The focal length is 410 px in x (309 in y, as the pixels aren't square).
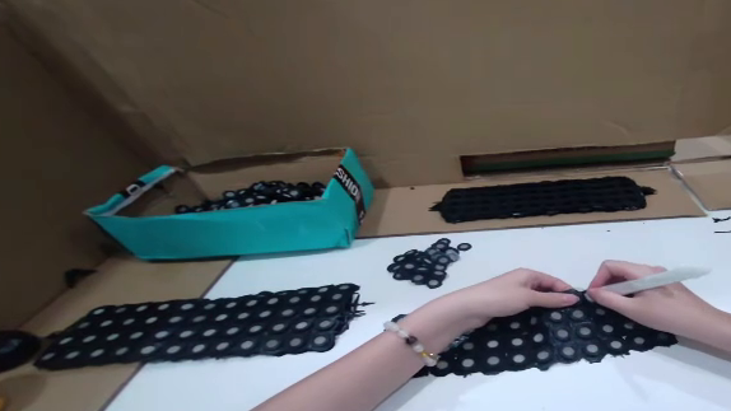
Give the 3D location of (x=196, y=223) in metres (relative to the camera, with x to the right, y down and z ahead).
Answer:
(-0.186, 0.035, 0.595)

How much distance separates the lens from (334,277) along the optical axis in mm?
544

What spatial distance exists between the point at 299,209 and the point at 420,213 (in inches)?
6.92

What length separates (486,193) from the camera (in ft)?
2.065

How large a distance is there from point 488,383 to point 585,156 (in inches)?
21.03

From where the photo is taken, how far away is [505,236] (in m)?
0.535

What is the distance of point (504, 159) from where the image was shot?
0.687 metres

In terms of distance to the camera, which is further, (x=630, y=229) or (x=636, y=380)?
(x=630, y=229)

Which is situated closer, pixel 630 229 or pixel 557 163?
pixel 630 229

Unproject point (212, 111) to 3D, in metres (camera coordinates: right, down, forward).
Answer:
(-0.185, -0.158, 0.705)

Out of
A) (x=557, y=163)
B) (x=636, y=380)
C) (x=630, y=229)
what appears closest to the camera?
(x=636, y=380)

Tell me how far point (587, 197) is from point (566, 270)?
0.184 metres

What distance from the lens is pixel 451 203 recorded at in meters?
0.617

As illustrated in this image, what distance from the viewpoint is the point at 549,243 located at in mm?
491

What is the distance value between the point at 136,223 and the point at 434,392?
1.506ft

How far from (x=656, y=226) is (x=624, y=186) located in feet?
0.361

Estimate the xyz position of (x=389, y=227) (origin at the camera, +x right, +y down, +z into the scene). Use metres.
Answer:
(0.031, 0.040, 0.631)

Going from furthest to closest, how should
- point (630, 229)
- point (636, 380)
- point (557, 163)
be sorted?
point (557, 163)
point (630, 229)
point (636, 380)

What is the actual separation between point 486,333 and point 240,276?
1.132ft

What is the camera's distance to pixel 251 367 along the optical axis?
43.9cm

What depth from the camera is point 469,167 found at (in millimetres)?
716

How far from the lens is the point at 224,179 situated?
0.786 metres
